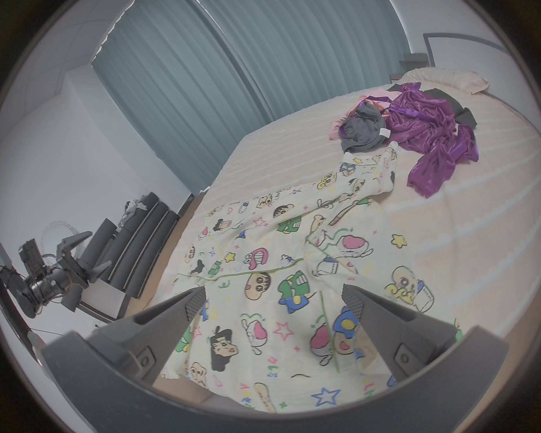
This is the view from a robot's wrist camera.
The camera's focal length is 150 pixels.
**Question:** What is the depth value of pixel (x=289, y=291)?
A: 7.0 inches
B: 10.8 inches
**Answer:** A

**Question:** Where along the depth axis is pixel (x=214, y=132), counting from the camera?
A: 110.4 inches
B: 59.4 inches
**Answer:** B

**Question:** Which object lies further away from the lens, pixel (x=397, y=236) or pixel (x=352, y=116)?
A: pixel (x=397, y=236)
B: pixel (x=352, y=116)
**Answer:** B

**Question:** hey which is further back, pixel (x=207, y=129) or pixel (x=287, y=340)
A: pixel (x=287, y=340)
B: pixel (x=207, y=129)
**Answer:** B

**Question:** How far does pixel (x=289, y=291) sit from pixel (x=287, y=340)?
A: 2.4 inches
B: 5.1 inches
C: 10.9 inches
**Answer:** A

